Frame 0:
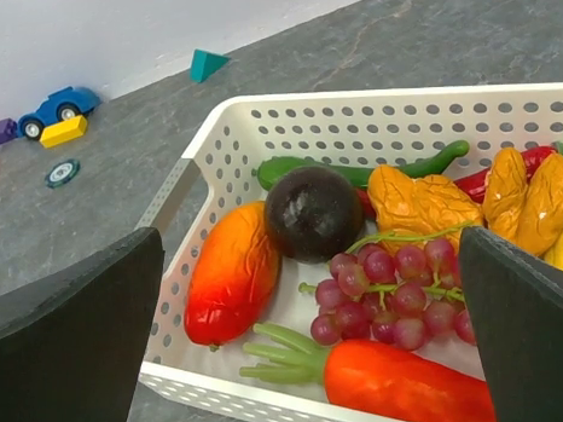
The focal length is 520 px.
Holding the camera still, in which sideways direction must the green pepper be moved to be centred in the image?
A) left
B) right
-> A
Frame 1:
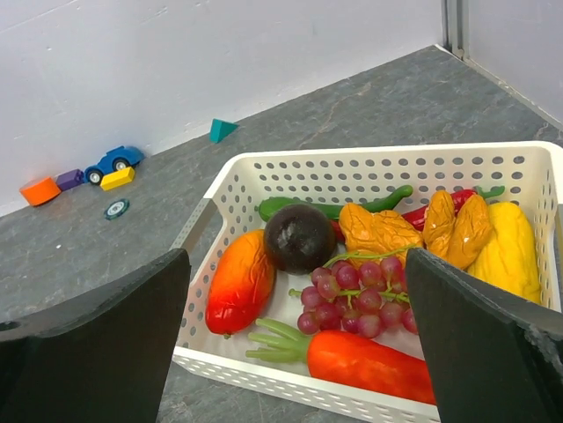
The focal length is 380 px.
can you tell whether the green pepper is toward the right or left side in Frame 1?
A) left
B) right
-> B
